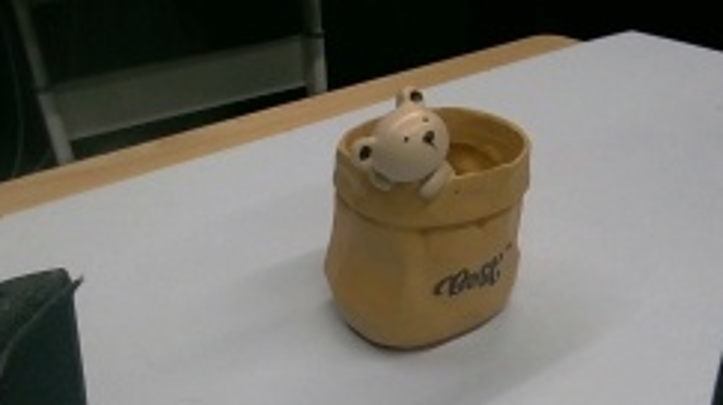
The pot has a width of 0.07 m.
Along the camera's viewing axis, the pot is 0.24 m out.
